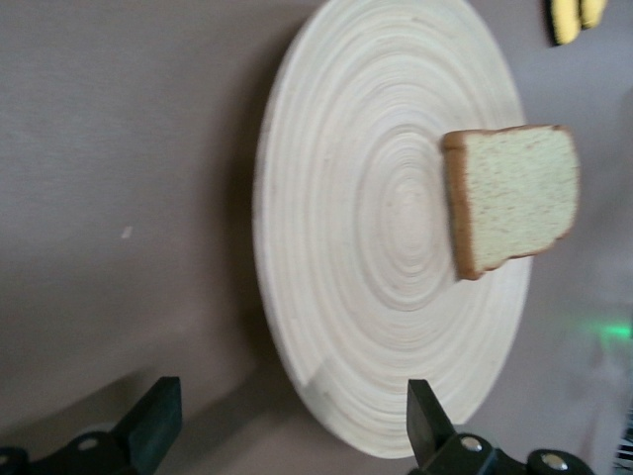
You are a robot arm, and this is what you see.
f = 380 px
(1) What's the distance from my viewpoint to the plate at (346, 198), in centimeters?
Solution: Approximately 22.3 cm.
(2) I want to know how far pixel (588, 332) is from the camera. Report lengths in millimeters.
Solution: Approximately 673 mm.
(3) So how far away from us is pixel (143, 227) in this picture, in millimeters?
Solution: Approximately 159 mm.
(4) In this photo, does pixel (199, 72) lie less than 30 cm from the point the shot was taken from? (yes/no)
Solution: Yes.
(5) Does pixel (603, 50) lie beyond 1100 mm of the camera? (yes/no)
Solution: No.
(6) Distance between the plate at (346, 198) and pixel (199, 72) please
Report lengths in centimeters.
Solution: Approximately 10.0 cm.
